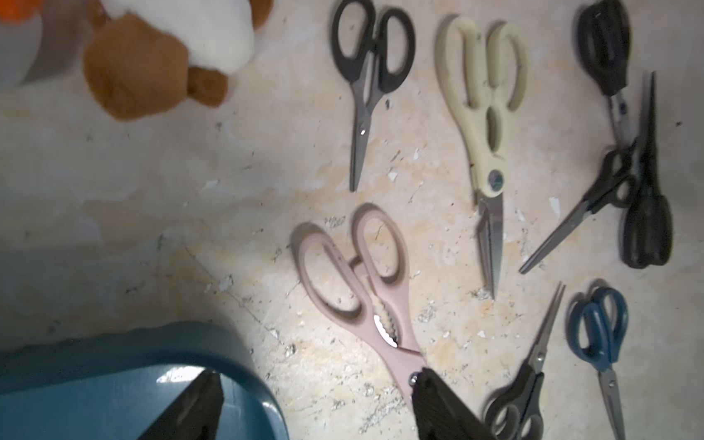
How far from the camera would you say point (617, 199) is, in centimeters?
around 28.7 centimetres
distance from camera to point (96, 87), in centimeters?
around 10.6 centimetres
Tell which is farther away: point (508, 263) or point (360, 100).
point (508, 263)
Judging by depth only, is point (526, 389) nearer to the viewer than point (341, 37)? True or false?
false
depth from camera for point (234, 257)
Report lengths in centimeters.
around 16.1 centimetres
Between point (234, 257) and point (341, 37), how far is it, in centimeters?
around 15.2 centimetres
